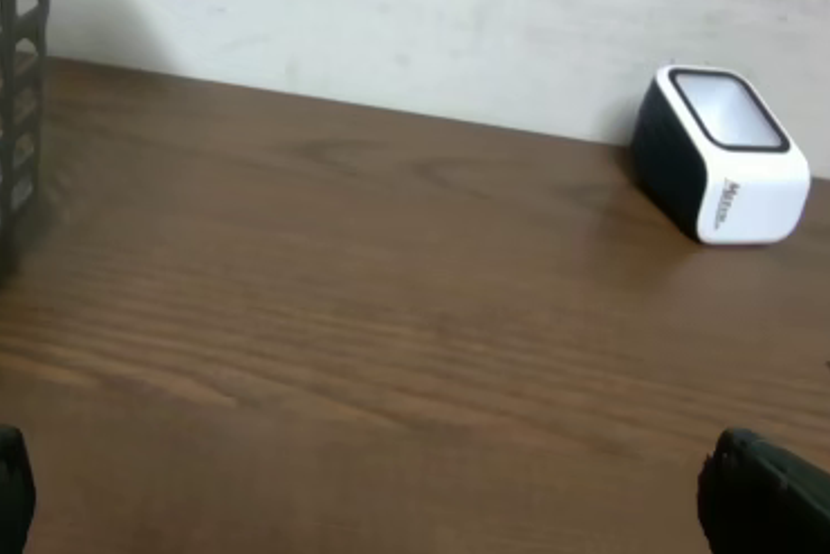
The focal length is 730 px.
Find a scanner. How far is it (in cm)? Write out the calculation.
Position in the image: (721, 158)
Endpoints: (648, 89), (791, 232)
Size in pixels = sqrt((791 - 648)^2 + (232 - 89)^2) = 202 px
Physical size ≈ 13.7 cm
Depth = focal length * physical size / size in pixels = 730 * 13.7 / 202 = 49.5 cm
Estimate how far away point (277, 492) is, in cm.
28.1
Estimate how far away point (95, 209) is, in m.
0.422
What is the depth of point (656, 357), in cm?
38.1
